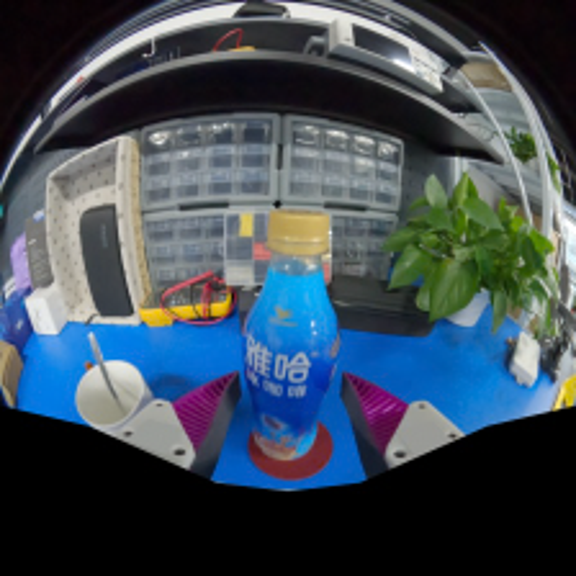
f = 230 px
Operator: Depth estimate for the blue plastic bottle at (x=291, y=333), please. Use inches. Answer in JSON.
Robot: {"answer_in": 4.2}
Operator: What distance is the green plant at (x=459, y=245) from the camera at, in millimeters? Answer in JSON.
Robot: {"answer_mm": 272}
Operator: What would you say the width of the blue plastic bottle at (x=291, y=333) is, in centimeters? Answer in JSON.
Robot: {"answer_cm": 5.0}
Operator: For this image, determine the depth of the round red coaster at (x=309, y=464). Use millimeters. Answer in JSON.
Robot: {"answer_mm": 169}
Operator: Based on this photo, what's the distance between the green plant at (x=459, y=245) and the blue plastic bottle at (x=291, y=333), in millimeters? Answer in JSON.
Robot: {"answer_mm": 323}
